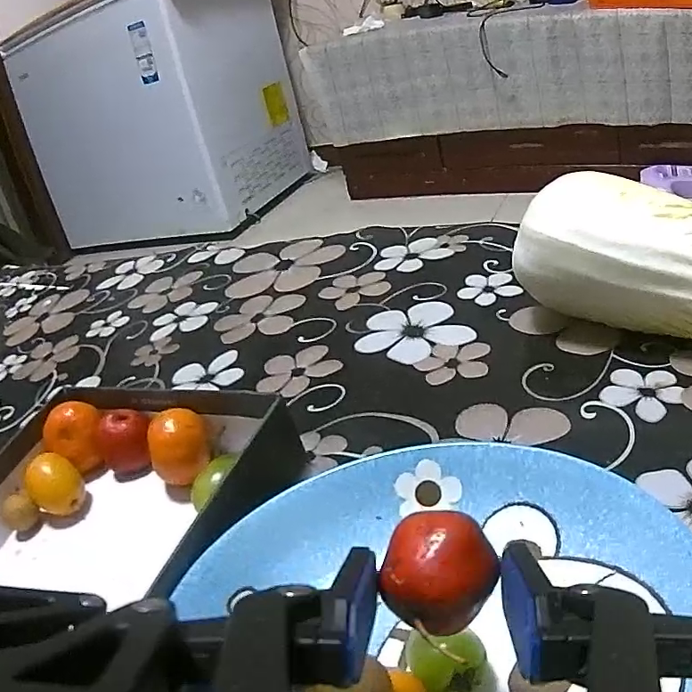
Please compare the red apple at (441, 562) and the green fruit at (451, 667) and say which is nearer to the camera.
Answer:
the red apple
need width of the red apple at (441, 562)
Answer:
about 1.0 inches
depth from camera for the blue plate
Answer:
about 9.7 inches
